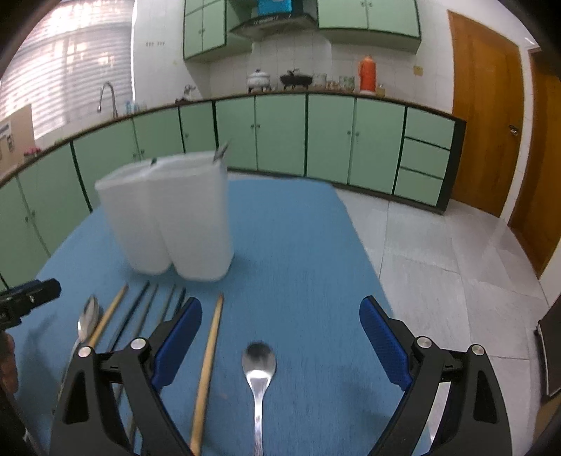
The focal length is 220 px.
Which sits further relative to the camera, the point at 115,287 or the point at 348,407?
the point at 115,287

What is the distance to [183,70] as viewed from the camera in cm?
168.8

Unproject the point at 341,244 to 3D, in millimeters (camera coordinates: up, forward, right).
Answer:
(-7, 271, 79)

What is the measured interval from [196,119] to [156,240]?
188.6 centimetres

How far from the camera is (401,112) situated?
43.80 inches

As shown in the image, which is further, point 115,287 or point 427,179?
point 427,179

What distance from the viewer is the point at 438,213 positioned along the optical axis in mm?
1368

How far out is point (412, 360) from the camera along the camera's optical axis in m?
0.059

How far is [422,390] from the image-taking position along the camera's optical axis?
0.042m

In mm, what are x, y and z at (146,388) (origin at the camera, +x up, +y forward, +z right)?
(-44, 43, -40)

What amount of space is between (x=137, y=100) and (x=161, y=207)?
2189mm

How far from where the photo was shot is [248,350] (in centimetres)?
15.5

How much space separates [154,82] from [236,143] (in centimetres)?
116.8

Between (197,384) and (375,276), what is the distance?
0.209 meters

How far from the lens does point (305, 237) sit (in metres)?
0.285

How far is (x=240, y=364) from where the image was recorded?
0.148 metres

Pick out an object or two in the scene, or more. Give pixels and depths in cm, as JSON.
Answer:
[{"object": "small metal spoon", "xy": [258, 372], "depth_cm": 14.1}, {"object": "wooden chopstick", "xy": [209, 365], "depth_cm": 14.3}, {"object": "tiled floor", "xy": [438, 263], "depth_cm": 95.0}]

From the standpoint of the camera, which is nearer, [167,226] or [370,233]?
[167,226]
